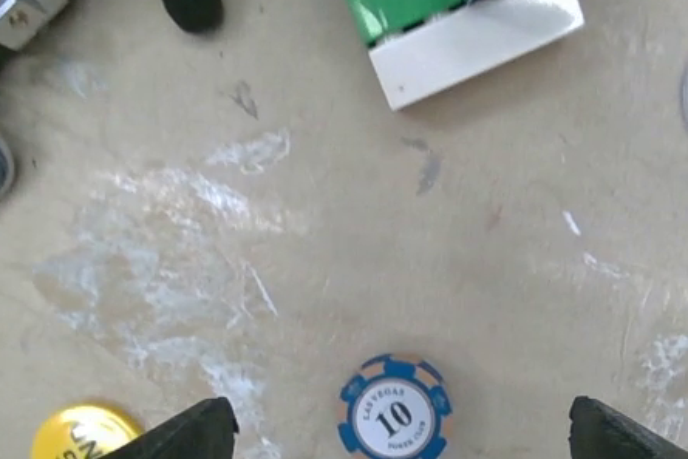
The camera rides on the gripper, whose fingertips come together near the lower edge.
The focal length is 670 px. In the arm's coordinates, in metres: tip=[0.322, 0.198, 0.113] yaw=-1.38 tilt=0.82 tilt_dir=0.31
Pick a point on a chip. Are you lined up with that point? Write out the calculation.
Chip: at (393, 430)
Going straight down, the gripper lands at: (427, 408)
Gap right in the image ≈ -0.012 m
Gap up in the image ≈ -0.008 m
Image right, in the arm's axes = (cos(yaw), sin(yaw)) = (cos(-1.38), sin(-1.38)) = (0.190, -0.982)
Image up, in the arm's axes = (-sin(yaw), cos(yaw)) = (0.982, 0.190)
Move = gap right × image right + gap up × image up = -0.012 × (0.190, -0.982) + (-0.008) × (0.982, 0.190) = (-0.010, 0.010) m
Goal = tip + move = (0.322, 0.198) + (-0.010, 0.010) = (0.312, 0.208) m
Distance to move = √((-0.010)² + 0.010²) = 0.014 m
Lined up (within 0.02 m)? 0.014 < 0.02, so yes
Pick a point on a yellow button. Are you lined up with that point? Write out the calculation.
Yellow button: at (88, 430)
Going straight down, the gripper lands at: (427, 408)
Gap right in the image ≈ -0.133 m
Gap up in the image ≈ -0.012 m
Image right, in the arm's axes = (cos(yaw), sin(yaw)) = (cos(-1.38), sin(-1.38)) = (0.190, -0.982)
Image up, in the arm's axes = (-sin(yaw), cos(yaw)) = (0.982, 0.190)
Move = gap right × image right + gap up × image up = -0.133 × (0.190, -0.982) + (-0.012) × (0.982, 0.190) = (-0.037, 0.128) m
Goal = tip + move = (0.322, 0.198) + (-0.037, 0.128) = (0.285, 0.326) m
Distance to move = √((-0.037)² + 0.128²) = 0.133 m
Lined up (within 0.02 m)? 0.133 ≥ 0.02, so no
